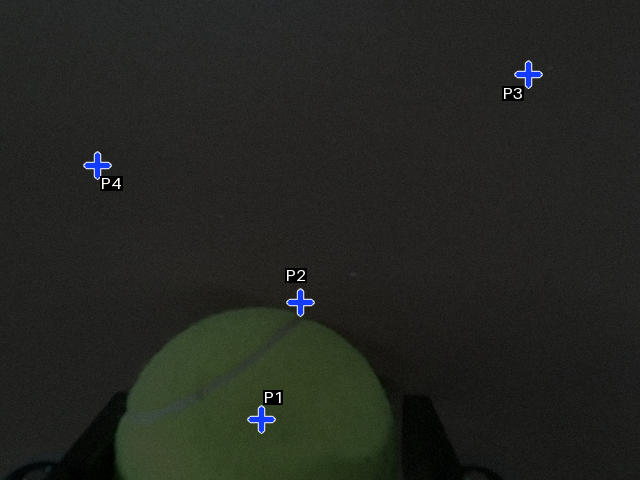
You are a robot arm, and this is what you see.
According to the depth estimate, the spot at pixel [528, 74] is 6 inches from the camera.
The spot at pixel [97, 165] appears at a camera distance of 6 inches.
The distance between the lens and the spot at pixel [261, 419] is 5 inches.
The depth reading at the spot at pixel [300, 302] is 6 inches.
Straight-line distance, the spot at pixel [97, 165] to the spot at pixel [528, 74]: 5 inches.
